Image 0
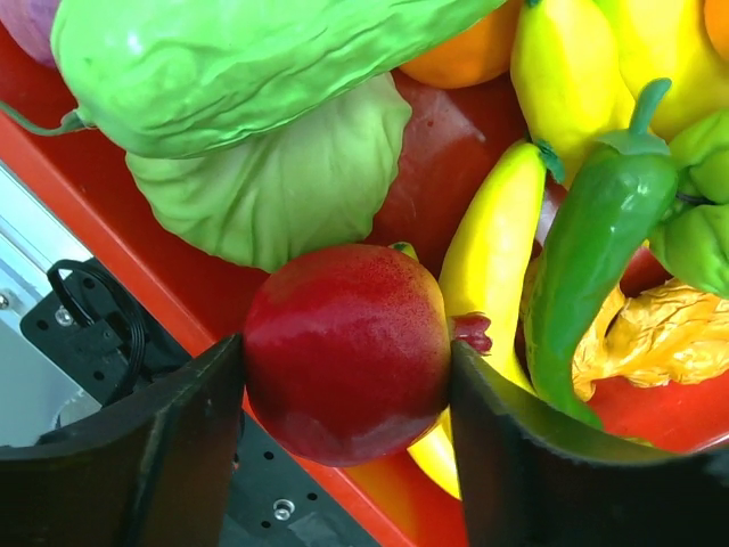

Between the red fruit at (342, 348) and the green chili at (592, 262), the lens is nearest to the red fruit.
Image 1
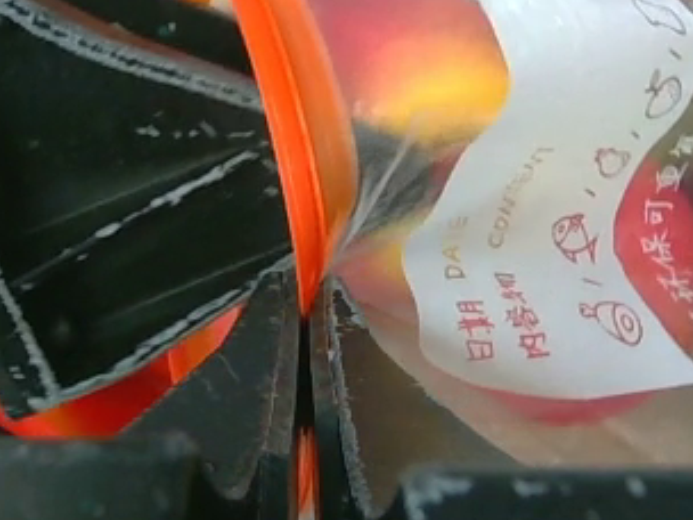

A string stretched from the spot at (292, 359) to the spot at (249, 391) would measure 13 mm.
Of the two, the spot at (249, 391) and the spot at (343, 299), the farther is the spot at (343, 299).
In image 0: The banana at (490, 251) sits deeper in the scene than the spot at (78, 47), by 77 mm.
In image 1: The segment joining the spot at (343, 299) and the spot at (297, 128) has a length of 25 mm.
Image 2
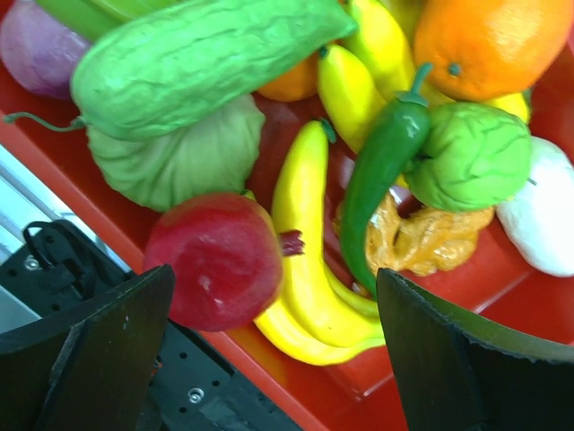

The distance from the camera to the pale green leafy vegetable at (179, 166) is 189 mm.
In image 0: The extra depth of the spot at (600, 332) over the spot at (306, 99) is 115 mm.
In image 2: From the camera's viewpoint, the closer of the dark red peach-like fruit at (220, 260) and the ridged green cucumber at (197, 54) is the ridged green cucumber.
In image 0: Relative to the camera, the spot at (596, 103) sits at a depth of 136 mm.
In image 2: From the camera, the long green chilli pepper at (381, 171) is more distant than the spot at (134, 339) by 94 mm.
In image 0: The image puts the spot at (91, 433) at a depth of 73 mm.
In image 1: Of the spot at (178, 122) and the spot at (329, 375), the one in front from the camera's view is the spot at (329, 375).
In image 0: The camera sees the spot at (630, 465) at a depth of 45 mm.
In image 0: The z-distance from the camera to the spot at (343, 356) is 119 mm.
